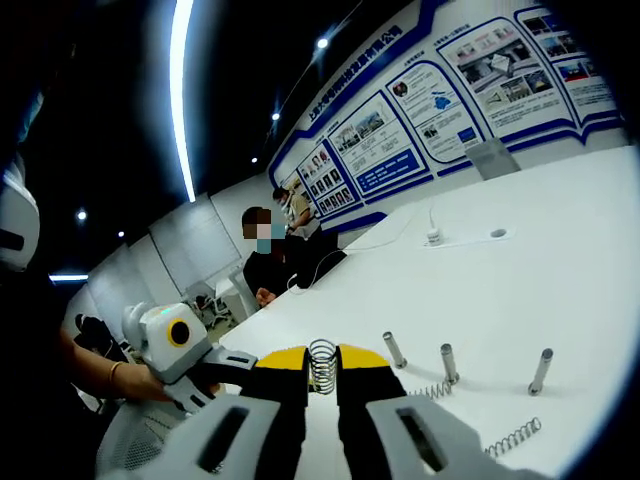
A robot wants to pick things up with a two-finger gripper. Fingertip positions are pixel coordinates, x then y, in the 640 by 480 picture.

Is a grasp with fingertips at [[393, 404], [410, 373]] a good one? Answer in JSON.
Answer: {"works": false, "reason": "misses"}

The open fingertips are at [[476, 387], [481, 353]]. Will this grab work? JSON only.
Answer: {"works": false, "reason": "misses"}

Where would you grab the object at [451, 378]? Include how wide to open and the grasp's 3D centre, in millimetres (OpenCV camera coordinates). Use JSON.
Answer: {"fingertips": [[437, 366], [462, 365]], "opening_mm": 27, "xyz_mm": [126, 118, 158]}

